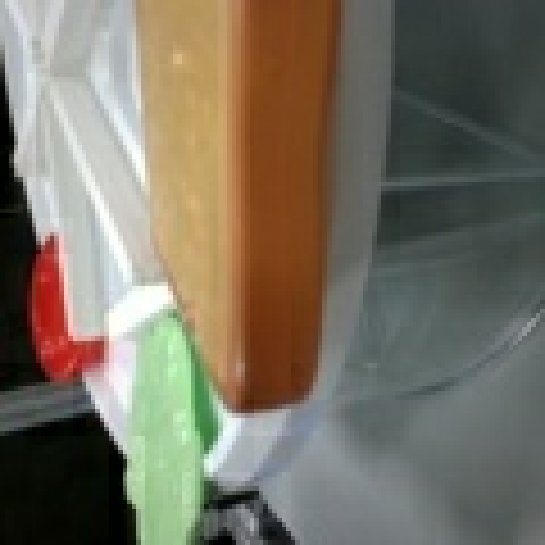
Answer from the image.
Prompt: depth of the surface at 470,292 relative to the surface at 197,274, how much more
In cm, please.
Response: 8.4

Prompt: Is the surface at 56,29 more than 39 cm from where the picture was taken? Write 1 for yes and 0 for no.
Response: 0

Prompt: Tell me how far into the scene the surface at 342,70 sits, measured from the camera. In cm, please.
Response: 10.6

Prompt: Report the depth value at the surface at 483,465. In cm, please.
Response: 22.8

Prompt: What depth does the camera see the surface at 34,179 at (cm)?
Response: 31.5

Prompt: Distance of the surface at 506,106 from the lens (cm)?
Response: 17.9

Prompt: Distance from the surface at 470,292 to the surface at 506,106 (cm)?
Response: 5.2

Prompt: The surface at 342,70 from the surface at 197,274, distance (cm)?
Response: 4.0

